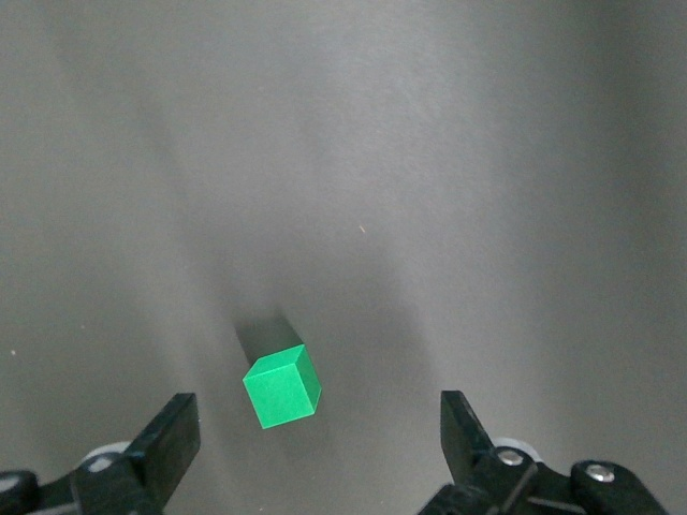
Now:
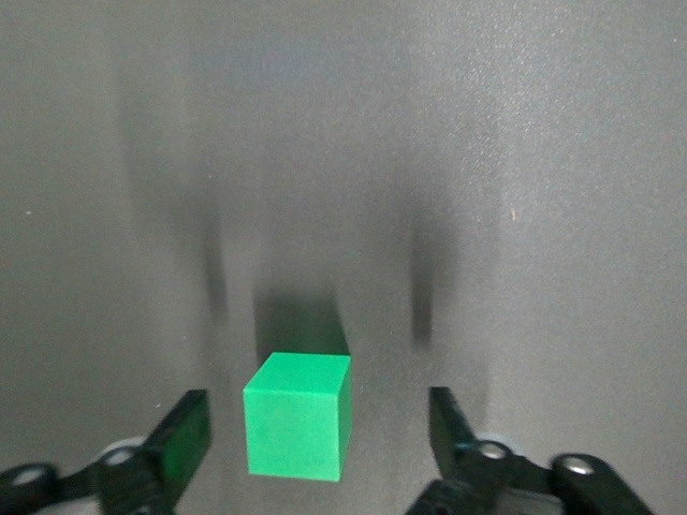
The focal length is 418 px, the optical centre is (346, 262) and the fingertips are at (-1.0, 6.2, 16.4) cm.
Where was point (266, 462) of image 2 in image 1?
[272, 418]
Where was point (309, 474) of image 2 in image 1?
[297, 416]
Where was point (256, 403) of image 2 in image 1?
[254, 385]
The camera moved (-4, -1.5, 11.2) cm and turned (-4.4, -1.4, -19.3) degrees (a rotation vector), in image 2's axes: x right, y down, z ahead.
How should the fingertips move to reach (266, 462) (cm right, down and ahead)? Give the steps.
Same point in image 1: (272, 418)
Lens distortion: small
With the camera's turn undone = (272, 418) rotated by (4.4, 1.4, 19.3) degrees = (243, 352)
Shift in y = 352 − 462 = -110 px
Pixels from centre = 352 − 262 = 90 px
Depth = (focal length × move down − pixels from centre × move ahead) / shift = (418 × (-1.5) − 90 × 11.2) / (-110) = (-627 − 1008) / (-110) = -1635 / (-110) = 14.9 cm
Right of the camera = (x − centre x) × depth / focal length = (266 − 346) × 14.9 / 418 = -2.9 cm
Down from the camera = (y − centre y) × depth / focal length = (462 − 262) × 14.9 / 418 = 7.1 cm
Offset = (right, down, depth) − fingertips = (-2.9, 7.1, 14.9) − (-1.0, 6.2, 16.4) = (-1.9, 0.9, -1.5) cm
Would the fingertips close on that exact spot? yes
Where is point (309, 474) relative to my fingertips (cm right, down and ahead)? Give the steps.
Same point in image 1: (297, 416)
Lens distortion: small
With the camera's turn undone = (297, 416) rotated by (4.4, 1.4, 19.3) degrees = (267, 358)
Shift in y = 358 − 474 = -116 px
Pixels from centre = 358 − 262 = 96 px
Depth = (focal length × move down − pixels from centre × move ahead) / shift = (418 × (-1.5) − 96 × 11.2) / (-116) = (-627 − 1075.2) / (-116) = -1702.2 / (-116) = 14.7 cm
Right of the camera = (x − centre x) × depth / focal length = (309 − 346) × 14.7 / 418 = -1.3 cm
Down from the camera = (y − centre y) × depth / focal length = (474 − 262) × 14.7 / 418 = 7.5 cm
Offset = (right, down, depth) − fingertips = (-1.3, 7.5, 14.7) − (-1.0, 6.2, 16.4) = (-0.3, 1.3, -1.7) cm
Would the fingertips close on that exact spot? maybe
